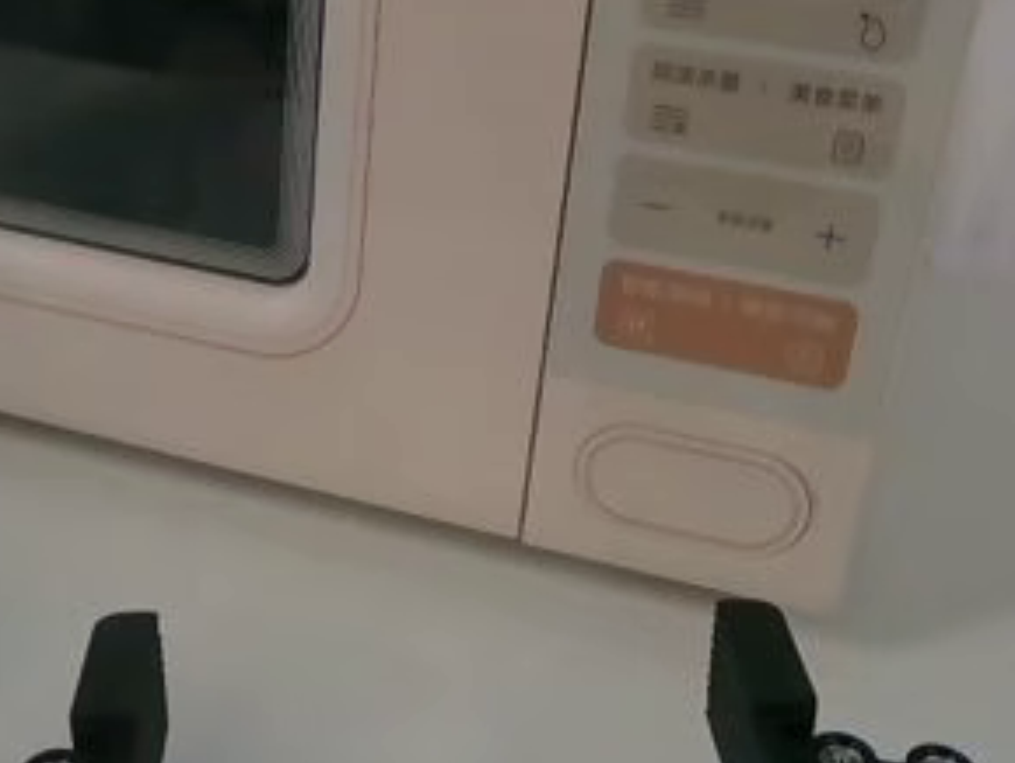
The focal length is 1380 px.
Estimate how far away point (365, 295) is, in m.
0.349
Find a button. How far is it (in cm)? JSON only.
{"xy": [694, 481], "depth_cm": 33.8}
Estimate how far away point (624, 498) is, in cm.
34.6
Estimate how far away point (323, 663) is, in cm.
33.1
